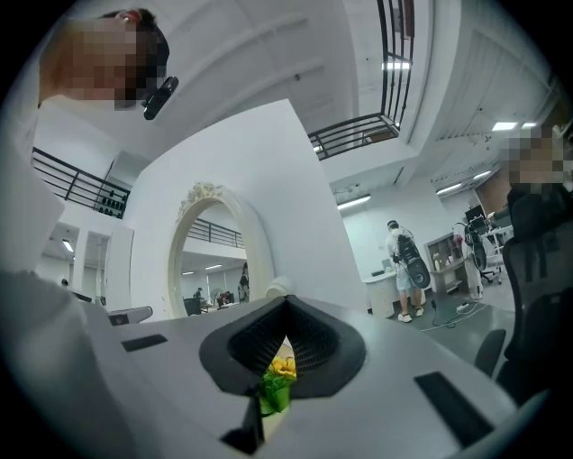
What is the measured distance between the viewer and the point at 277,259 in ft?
1.158

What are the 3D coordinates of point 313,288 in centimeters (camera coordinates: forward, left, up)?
(30.5, -6.3, -13.9)

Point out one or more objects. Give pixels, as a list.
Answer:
- sunflowers [277, 379]

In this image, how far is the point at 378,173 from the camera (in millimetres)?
1950

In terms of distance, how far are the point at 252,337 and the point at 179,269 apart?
0.660m

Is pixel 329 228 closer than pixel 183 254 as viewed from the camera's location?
Yes

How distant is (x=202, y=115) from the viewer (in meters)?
3.012

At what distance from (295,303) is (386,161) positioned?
240.7 centimetres

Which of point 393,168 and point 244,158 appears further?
point 393,168

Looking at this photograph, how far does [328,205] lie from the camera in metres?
0.349

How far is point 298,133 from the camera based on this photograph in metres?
0.459

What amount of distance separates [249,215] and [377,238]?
10.125 feet

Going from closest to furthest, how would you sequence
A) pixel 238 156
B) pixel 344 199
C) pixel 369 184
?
pixel 238 156
pixel 369 184
pixel 344 199

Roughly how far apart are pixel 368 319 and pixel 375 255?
3.172 metres

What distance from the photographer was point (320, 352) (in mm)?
60

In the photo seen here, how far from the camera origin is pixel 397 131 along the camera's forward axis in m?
1.738

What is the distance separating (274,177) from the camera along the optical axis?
1.421ft

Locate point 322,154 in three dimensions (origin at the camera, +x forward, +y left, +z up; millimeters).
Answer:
(2220, -653, 1341)
